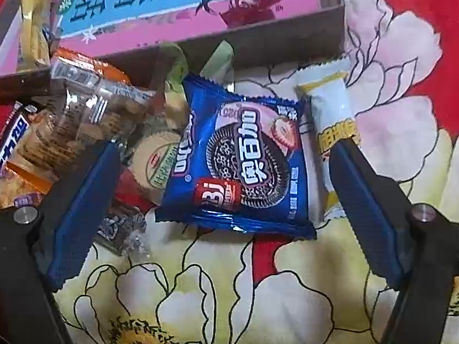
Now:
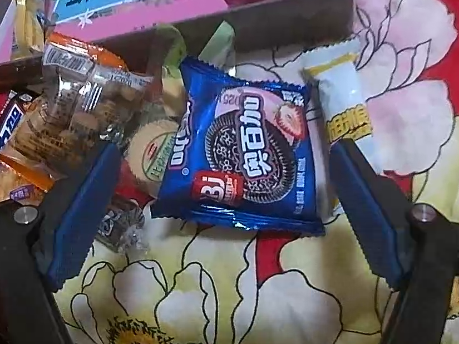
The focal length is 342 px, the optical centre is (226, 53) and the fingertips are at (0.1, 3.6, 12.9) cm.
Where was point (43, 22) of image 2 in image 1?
[47, 36]
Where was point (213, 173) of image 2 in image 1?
[213, 180]
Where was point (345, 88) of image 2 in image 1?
[336, 104]
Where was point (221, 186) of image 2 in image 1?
[220, 192]
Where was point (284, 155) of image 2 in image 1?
[278, 164]
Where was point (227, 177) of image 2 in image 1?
[226, 184]
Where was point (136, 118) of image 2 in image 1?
[139, 129]
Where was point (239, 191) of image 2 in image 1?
[237, 197]
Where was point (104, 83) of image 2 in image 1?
[110, 97]
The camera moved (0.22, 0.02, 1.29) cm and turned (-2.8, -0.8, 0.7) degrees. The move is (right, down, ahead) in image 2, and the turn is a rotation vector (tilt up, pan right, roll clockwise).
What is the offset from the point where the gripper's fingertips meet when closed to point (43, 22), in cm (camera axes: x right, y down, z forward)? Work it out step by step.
In image 1: (47, 36)
Lens distortion: too large to triangulate
Depth by eye ≈ 26.1 cm
Right of the camera ≈ -15.7 cm
Down from the camera ≈ -2.7 cm
Offset = (right, down, depth) − fingertips = (-15.7, -2.7, 26.1) − (0.1, 3.6, 12.9) = (-15.8, -6.3, 13.2) cm
Between the fingers? no
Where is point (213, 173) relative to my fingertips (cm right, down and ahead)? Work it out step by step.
In image 1: (213, 180)
Lens distortion: too large to triangulate
Depth by eye ≈ 12.7 cm
Right of the camera ≈ -0.5 cm
Down from the camera ≈ 4.7 cm
Offset = (right, down, depth) − fingertips = (-0.5, 4.7, 12.7) − (0.1, 3.6, 12.9) = (-0.6, 1.1, -0.2) cm
Between the fingers? yes
